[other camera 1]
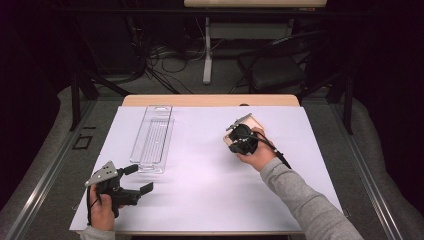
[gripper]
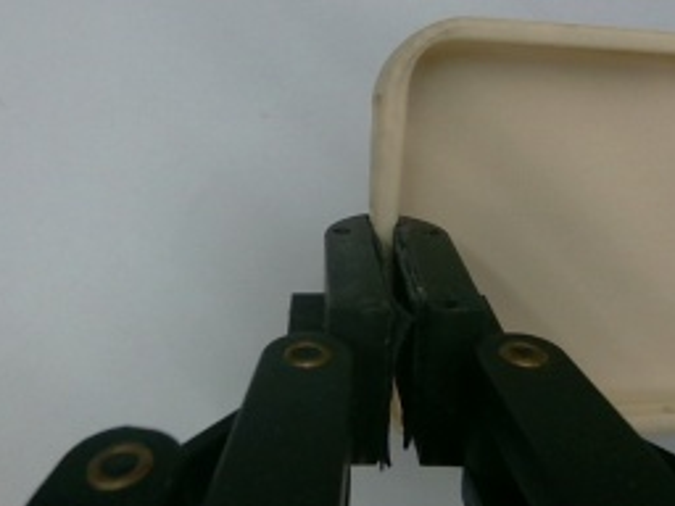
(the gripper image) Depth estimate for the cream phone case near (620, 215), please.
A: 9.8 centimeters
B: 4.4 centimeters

A

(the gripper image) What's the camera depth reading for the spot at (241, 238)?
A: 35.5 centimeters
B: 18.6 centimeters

B

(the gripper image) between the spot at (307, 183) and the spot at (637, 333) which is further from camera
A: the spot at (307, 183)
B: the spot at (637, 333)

A

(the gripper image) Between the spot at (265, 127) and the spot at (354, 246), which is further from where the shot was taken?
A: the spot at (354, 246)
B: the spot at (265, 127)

B

